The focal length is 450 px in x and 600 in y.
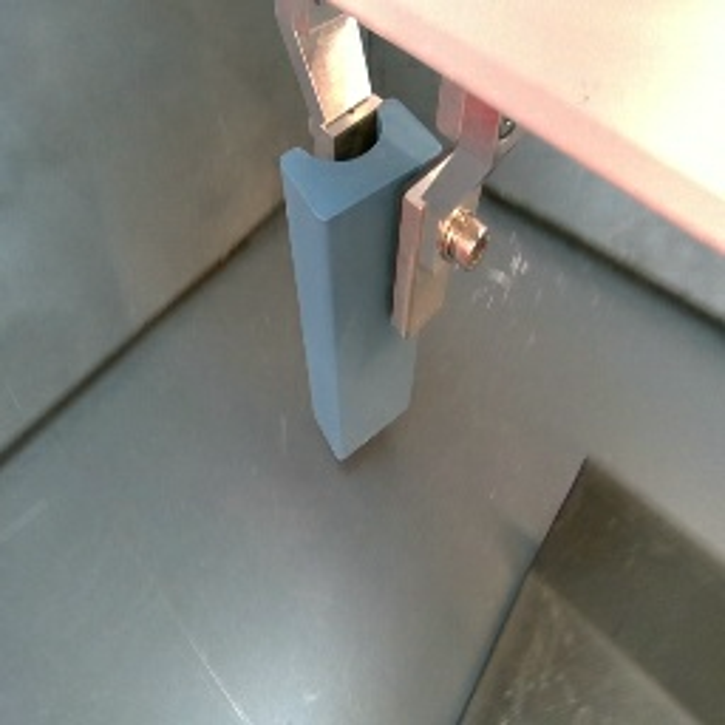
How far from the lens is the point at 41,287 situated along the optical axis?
0.216 meters

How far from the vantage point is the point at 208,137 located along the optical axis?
25.9 centimetres

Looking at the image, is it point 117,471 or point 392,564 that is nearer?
point 392,564

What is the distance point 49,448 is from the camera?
0.216 metres

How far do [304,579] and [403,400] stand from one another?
0.071 m

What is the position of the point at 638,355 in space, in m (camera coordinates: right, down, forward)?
(0.148, -0.004, 0.229)

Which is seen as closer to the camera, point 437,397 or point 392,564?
point 392,564

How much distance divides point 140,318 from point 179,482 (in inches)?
3.08

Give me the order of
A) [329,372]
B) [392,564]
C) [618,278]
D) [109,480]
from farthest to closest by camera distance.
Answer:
1. [618,278]
2. [109,480]
3. [392,564]
4. [329,372]

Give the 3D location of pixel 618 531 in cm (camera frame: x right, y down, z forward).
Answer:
(9.5, 4.5, 15.8)

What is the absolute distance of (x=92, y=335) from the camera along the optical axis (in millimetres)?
228

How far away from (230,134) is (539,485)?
225 mm

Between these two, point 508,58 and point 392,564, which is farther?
point 392,564

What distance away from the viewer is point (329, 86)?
0.126m

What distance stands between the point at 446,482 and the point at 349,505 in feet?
0.145

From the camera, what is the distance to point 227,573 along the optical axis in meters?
0.186

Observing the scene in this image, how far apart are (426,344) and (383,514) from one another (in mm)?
76

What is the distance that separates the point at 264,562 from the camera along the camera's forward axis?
0.187 metres

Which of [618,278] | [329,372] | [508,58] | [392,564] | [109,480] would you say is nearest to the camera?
[508,58]

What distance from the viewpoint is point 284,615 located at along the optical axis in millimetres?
177

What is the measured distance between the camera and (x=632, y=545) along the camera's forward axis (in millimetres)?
156

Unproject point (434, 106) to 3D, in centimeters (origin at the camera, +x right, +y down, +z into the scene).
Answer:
(5.5, -13.3, 30.1)

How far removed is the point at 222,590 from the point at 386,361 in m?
0.098
